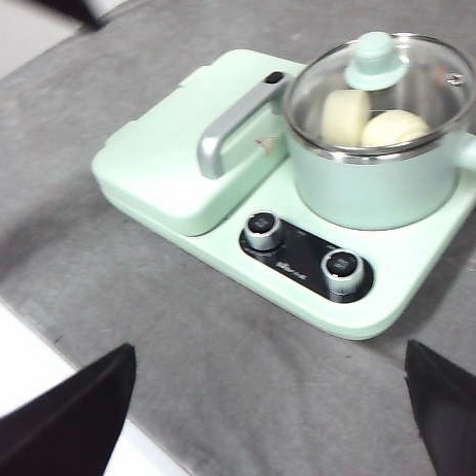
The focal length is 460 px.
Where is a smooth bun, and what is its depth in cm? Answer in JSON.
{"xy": [345, 115], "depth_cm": 41.5}
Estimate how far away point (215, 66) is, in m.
0.571
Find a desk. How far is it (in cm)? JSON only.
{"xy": [56, 175], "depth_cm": 63.5}
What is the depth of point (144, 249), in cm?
52.2
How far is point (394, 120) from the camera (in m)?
0.397
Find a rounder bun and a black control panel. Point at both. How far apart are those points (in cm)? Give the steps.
Rounder bun: at (396, 129), depth ≈ 39.1 cm
Black control panel: at (305, 264), depth ≈ 40.1 cm
Offset across the image ≈ 13.7 cm
Depth offset = 40.1 - 39.1 = 1.0 cm
Total distance = √(offset across the image² + depth offset²) = √(13.7² + 1.0²) = 13.7 cm
